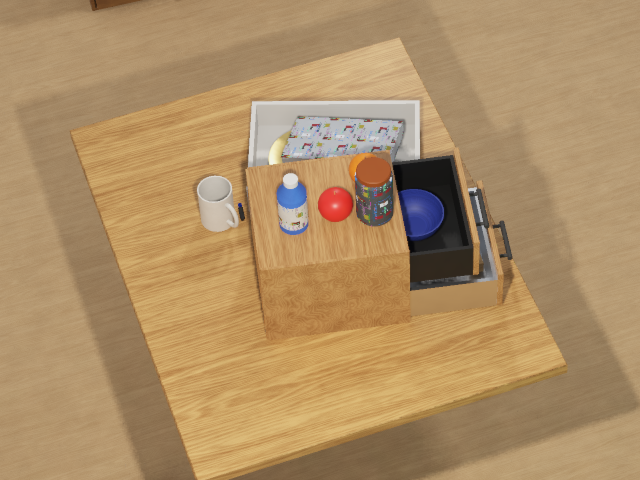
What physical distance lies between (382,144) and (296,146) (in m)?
0.192

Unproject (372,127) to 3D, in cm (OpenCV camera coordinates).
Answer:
(11.7, -25.2, 478.3)

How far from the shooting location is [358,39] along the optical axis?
610.5 cm

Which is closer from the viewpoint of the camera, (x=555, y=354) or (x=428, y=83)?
(x=555, y=354)

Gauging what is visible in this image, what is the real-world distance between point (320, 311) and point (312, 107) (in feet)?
1.917

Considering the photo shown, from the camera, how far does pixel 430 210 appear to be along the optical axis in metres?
4.544

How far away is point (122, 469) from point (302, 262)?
44.60 inches

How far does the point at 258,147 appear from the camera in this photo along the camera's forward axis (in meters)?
4.859

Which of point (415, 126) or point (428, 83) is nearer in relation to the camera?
point (415, 126)

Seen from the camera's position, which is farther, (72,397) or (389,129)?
(72,397)

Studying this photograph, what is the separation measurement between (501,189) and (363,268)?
1.439 metres

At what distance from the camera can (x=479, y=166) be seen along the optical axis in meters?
5.797

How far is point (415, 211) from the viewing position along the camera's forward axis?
455.6 centimetres

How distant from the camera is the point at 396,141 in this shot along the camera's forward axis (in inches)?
186.88

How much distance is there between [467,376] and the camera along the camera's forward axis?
14.612 ft

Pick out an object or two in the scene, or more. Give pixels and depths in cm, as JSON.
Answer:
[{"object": "book", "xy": [340, 138], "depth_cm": 475.9}, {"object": "bowl", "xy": [420, 213], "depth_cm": 455.4}]

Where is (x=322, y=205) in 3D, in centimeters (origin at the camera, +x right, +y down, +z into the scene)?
(0.5, -7.1, 436.9)

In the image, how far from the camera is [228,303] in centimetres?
459.5
